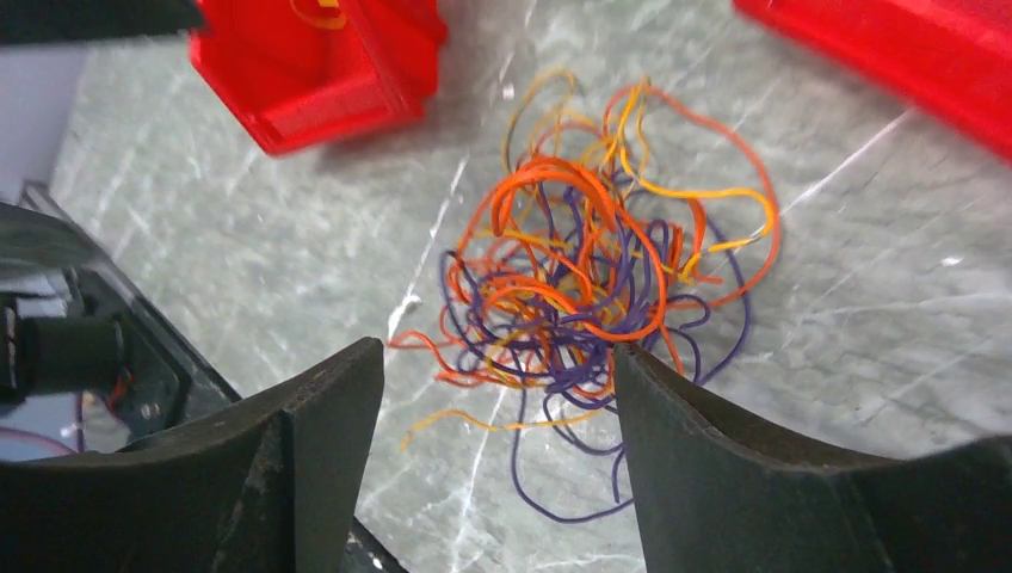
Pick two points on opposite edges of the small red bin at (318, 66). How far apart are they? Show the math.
Physical span: about 12.8 cm
Edge pixels: (203, 77), (436, 77)
Span in pixels = 436 - 203 = 233 px
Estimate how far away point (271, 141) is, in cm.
30.7
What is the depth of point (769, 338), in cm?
20.3
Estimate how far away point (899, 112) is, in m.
0.187
